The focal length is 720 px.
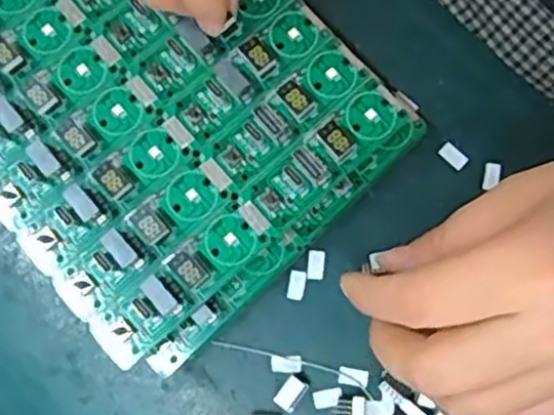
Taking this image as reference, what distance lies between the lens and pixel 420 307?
0.22 meters

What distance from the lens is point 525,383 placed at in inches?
8.46

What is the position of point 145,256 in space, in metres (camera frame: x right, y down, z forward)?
(-0.047, 0.017, 0.264)

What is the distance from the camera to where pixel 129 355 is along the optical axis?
0.851 ft

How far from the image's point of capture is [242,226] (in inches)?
10.38

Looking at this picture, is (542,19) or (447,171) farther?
(542,19)

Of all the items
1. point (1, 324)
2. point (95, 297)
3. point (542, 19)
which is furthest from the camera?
point (542, 19)

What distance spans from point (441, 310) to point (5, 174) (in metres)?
0.16

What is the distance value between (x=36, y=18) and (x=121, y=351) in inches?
5.13

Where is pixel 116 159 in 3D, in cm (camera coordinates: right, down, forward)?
(-5.9, -1.8, 27.1)

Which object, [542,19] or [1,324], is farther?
[542,19]

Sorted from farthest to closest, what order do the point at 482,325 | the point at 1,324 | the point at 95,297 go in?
the point at 1,324, the point at 95,297, the point at 482,325

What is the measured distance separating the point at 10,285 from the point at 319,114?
14.1cm

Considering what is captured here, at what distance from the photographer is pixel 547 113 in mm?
289

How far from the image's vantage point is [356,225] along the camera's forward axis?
0.953 feet

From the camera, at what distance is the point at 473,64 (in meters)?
0.29

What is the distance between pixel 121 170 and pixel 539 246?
5.92 inches

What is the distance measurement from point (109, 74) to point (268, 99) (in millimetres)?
61

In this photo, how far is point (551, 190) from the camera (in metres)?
0.22

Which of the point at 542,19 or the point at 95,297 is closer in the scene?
the point at 95,297

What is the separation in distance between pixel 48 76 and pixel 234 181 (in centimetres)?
8.2

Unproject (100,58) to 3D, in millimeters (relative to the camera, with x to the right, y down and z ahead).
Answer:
(-67, -57, 276)

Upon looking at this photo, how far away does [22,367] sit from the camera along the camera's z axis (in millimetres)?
289
